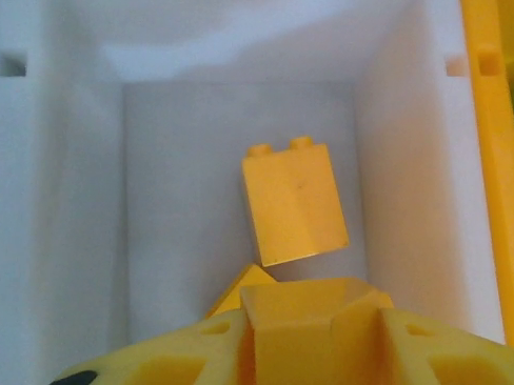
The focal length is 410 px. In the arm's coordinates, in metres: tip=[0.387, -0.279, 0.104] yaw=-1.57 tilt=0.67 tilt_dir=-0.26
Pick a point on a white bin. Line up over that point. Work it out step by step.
White bin: pixel (422, 135)
Where the gripper would land: (317, 332)
Gap right in the picture ≈ 0.035 m
Gap up in the picture ≈ 0.053 m
Picture right, in the arm's axes = (cos(yaw), sin(yaw)) = (cos(-1.57), sin(-1.57)) = (0.001, -1.000)
Picture up, in the arm's axes = (-sin(yaw), cos(yaw)) = (1.000, 0.001)
Move = gap right · picture right + gap up · picture up = 0.035 · (0.001, -1.000) + 0.053 · (1.000, 0.001) = (0.053, -0.035) m
Target = tip + move = (0.387, -0.279) + (0.053, -0.035) = (0.440, -0.314) m
Length of the move = √(0.053² + (-0.035)²) = 0.064 m
Lined up before moving (within 0.02 m)? 0.064 ≥ 0.02, so no
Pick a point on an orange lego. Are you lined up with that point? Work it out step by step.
Orange lego: pixel (307, 345)
Where the gripper would land: (317, 332)
Gap right in the picture ≈ -0.006 m
Gap up in the picture ≈ 0.002 m
Picture right, in the arm's axes = (cos(yaw), sin(yaw)) = (cos(-1.57), sin(-1.57)) = (0.001, -1.000)
Picture up, in the arm's axes = (-sin(yaw), cos(yaw)) = (1.000, 0.001)
Move = gap right · picture right + gap up · picture up = -0.006 · (0.001, -1.000) + 0.002 · (1.000, 0.001) = (0.002, 0.006) m
Target = tip + move = (0.387, -0.279) + (0.002, 0.006) = (0.389, -0.273) m
Length of the move = √(0.002² + 0.006²) = 0.006 m
Lined up (within 0.02 m)? 0.006 < 0.02, so yes
